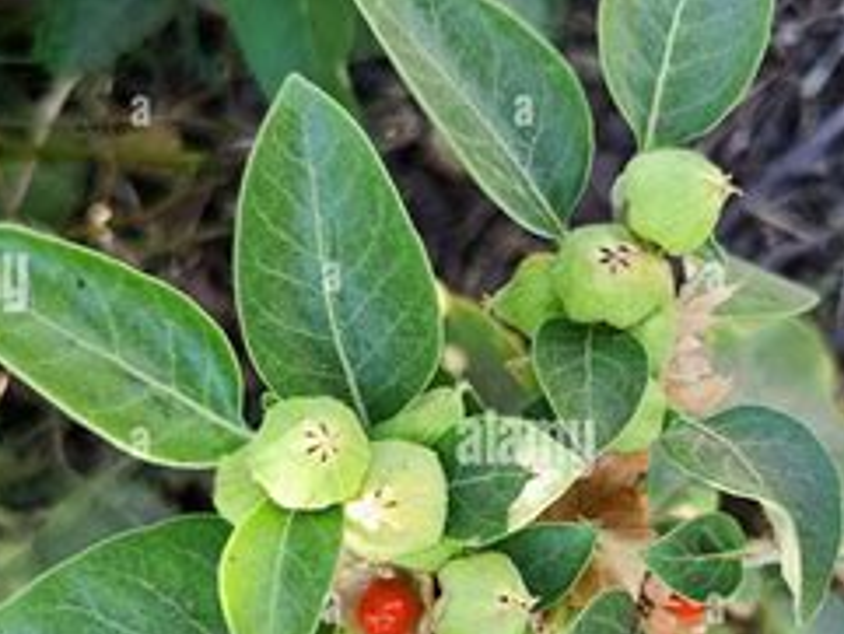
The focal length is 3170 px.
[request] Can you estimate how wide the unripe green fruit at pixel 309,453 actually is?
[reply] 14 millimeters
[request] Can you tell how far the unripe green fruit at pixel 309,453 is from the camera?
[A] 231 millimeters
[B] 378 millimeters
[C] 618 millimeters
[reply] B
